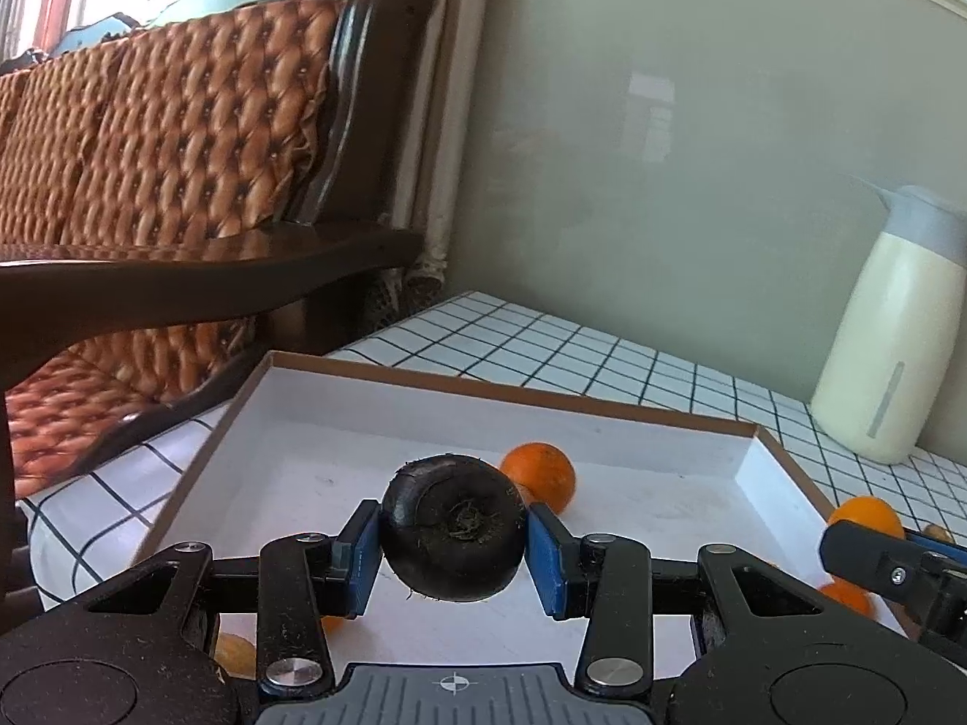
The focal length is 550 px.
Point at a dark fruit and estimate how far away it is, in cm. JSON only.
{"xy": [453, 525], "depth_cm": 13.3}
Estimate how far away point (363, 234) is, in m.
0.544
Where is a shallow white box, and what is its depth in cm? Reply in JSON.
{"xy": [315, 437], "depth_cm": 31.4}
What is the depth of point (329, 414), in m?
0.320
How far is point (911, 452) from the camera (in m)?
0.426
